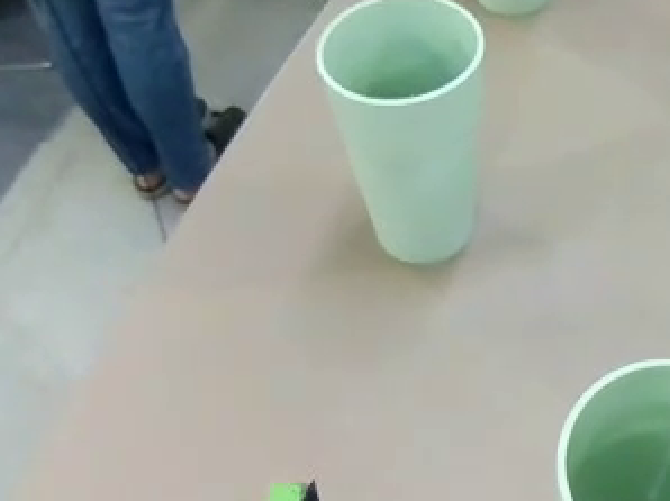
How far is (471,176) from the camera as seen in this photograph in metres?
0.480

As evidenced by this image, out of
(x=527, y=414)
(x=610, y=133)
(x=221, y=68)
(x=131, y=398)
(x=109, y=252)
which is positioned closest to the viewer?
(x=527, y=414)

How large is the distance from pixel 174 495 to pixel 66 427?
0.093m

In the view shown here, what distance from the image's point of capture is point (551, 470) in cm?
43.8

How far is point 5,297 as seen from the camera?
5.814ft

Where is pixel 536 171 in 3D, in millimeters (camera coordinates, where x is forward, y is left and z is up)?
(559, -140, 56)

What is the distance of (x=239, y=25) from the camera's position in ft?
7.086

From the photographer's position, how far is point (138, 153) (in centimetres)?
175.1

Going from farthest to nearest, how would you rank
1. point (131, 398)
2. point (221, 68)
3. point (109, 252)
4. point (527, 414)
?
point (221, 68) → point (109, 252) → point (131, 398) → point (527, 414)

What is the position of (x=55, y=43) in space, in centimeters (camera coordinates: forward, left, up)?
(152.1, 56.3, 39.8)

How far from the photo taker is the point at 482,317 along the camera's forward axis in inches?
19.77

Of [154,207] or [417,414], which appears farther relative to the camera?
[154,207]

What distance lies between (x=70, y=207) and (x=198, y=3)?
0.738 m

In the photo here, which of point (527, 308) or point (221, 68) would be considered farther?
point (221, 68)

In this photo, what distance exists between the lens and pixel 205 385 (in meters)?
0.509

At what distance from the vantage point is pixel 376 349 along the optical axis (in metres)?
0.502

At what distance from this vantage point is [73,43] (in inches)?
58.74

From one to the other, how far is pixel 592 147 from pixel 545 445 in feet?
0.754

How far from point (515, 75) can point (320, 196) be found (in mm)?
183

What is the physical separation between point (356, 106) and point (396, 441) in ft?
0.638

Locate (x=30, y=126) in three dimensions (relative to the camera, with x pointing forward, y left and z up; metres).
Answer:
(2.082, 0.826, 0.323)

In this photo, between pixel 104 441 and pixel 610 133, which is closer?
pixel 104 441

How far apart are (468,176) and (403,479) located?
0.180m
